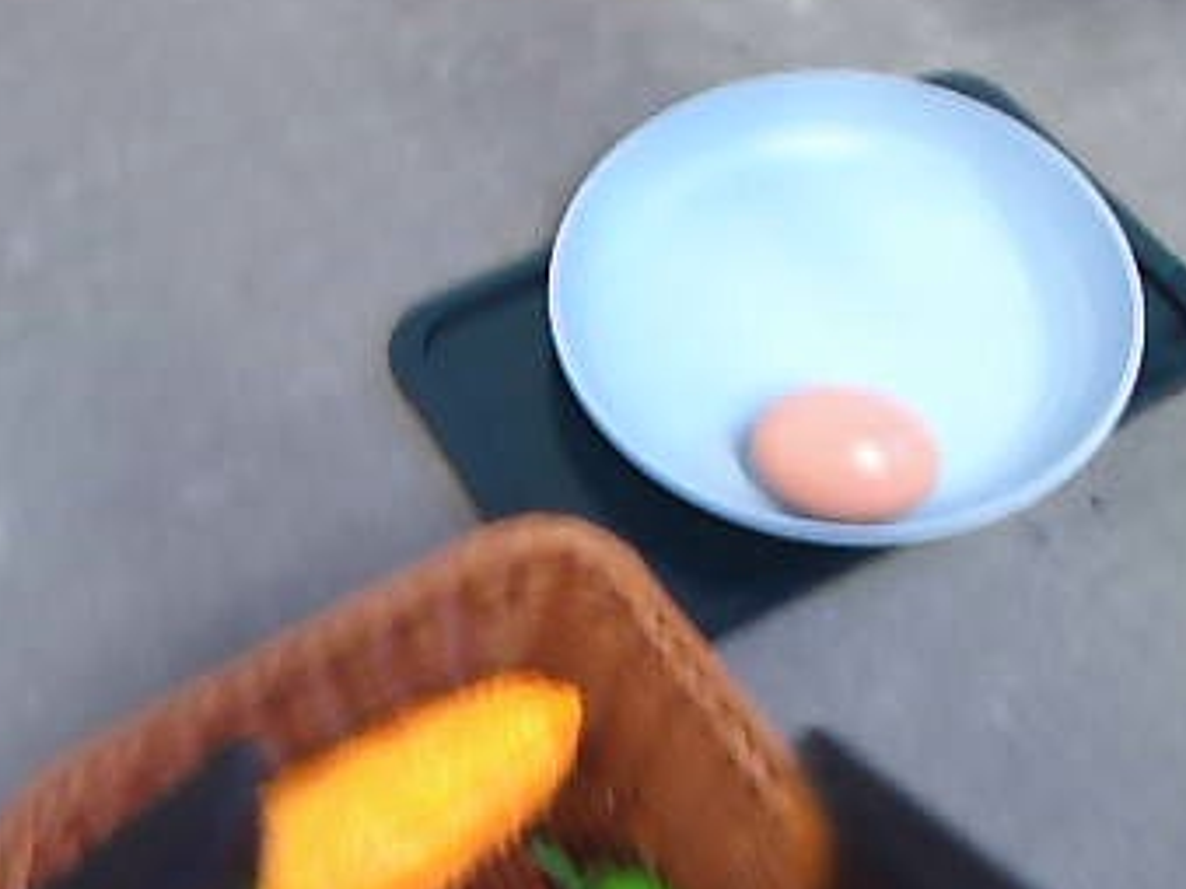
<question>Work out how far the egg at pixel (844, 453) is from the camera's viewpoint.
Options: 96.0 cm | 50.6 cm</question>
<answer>50.6 cm</answer>
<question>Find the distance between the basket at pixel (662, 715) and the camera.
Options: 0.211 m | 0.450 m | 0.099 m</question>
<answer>0.450 m</answer>
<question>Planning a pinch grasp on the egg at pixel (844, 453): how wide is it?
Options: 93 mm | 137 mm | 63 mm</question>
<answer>63 mm</answer>
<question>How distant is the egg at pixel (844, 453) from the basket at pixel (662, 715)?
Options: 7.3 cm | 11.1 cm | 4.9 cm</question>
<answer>11.1 cm</answer>
